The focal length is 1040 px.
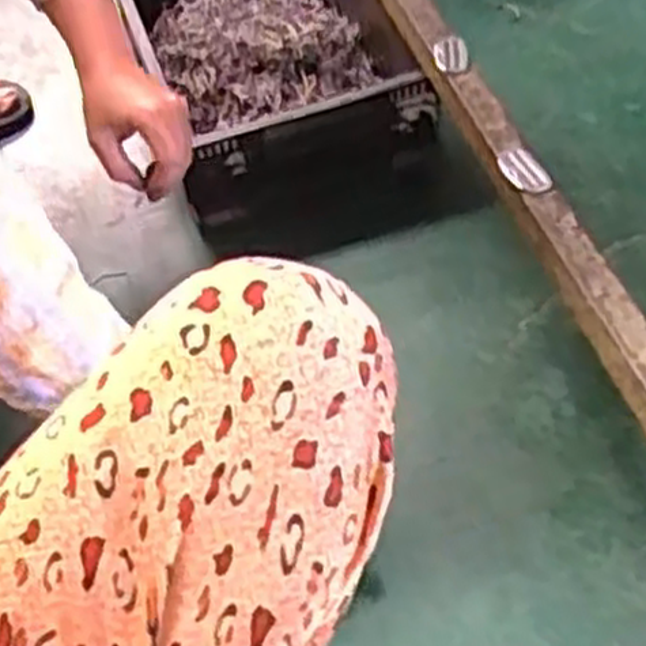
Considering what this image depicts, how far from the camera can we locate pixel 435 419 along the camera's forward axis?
82.7 cm

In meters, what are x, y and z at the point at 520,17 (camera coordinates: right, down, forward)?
(0.219, -0.339, 1.132)

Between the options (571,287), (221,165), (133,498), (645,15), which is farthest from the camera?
(645,15)

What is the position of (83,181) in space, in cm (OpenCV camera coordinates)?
(-22.7, -13.4, 97.9)

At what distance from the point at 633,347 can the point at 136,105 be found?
39.3 cm

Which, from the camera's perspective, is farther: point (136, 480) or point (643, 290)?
point (643, 290)

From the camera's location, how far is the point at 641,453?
31.50 inches

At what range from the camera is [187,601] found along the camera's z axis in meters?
0.382

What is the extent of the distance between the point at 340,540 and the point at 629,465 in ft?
1.492

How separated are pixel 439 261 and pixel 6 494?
59.1cm

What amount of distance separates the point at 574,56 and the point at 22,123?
0.587m

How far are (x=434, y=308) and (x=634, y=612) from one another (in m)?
0.289

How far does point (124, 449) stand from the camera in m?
0.382

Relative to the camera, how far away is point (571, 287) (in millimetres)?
710

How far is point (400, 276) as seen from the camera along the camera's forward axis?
3.023 ft

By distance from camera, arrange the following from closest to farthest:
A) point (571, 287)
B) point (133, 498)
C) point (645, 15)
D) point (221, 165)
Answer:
1. point (133, 498)
2. point (571, 287)
3. point (221, 165)
4. point (645, 15)

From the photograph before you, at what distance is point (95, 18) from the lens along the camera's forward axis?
0.827m

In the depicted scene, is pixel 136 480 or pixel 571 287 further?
pixel 571 287

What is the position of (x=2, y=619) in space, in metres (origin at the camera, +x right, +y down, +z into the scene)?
(-0.114, 0.104, 0.381)

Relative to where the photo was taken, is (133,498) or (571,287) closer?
(133,498)

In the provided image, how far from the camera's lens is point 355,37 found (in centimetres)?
104.6

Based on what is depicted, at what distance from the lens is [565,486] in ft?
2.595

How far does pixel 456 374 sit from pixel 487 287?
0.100 meters
